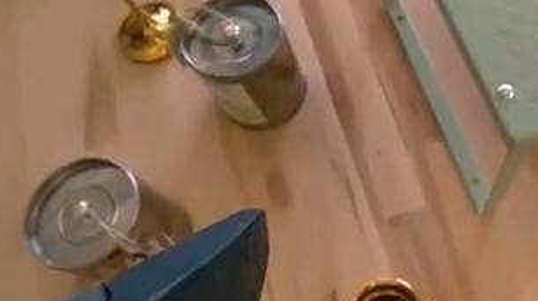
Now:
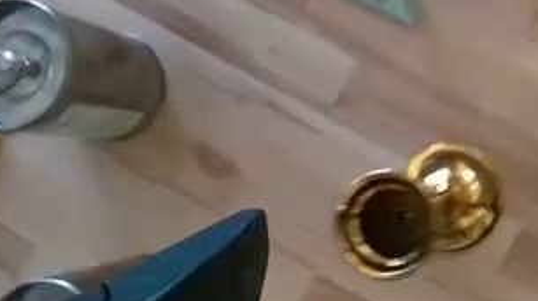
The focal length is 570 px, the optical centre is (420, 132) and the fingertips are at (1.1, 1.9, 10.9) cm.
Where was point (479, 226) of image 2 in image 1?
out of view
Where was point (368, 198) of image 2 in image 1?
[388, 295]
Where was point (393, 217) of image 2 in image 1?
out of view
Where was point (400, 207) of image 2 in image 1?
out of view
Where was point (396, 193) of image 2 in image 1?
out of view
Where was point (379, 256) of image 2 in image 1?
out of view
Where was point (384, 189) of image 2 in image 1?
[402, 299]
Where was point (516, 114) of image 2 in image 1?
out of view
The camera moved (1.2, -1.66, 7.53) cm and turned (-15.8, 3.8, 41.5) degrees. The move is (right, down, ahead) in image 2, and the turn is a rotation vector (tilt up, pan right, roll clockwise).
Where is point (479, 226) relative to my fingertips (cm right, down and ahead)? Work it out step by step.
Same point in image 1: out of view, so can't triangulate
Depth by eye ≈ 35.3 cm
Right of the camera = (x - centre x) · depth / focal length = (479 - 420) · 35.3 / 570 = 3.7 cm
Down from the camera = (y - centre y) · depth / focal length = (226 - 132) · 35.3 / 570 = 5.8 cm
From the fingertips = (right, down, depth) - fingertips = (3.7, 5.8, 35.3) - (1.1, 1.9, 10.9) = (2.6, 3.9, 24.4) cm
Between the fingers? no
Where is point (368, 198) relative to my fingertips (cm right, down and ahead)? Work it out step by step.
Same point in image 1: (388, 295)
Lens distortion: small
Corrected for the turn = (388, 295) rotated by (15.8, -3.8, -41.5) degrees = (413, 141)
Shift in y = 141 - 198 = -57 px
Pixels from centre = 141 - 132 = 9 px
Depth = (focal length · move down - pixels from centre · move ahead) / shift = (570 · (-1.66) - 9 · 7.53) / (-57) = (-946.2 - 67.77) / (-57) = -1013.97 / (-57) = 17.8 cm
Right of the camera = (x - centre x) · depth / focal length = (368 - 420) · 17.8 / 570 = -1.6 cm
Down from the camera = (y - centre y) · depth / focal length = (198 - 132) · 17.8 / 570 = 2.1 cm
From the fingertips = (right, down, depth) - fingertips = (-1.6, 2.1, 17.8) - (1.1, 1.9, 10.9) = (-2.7, 0.2, 6.9) cm
Between the fingers? no
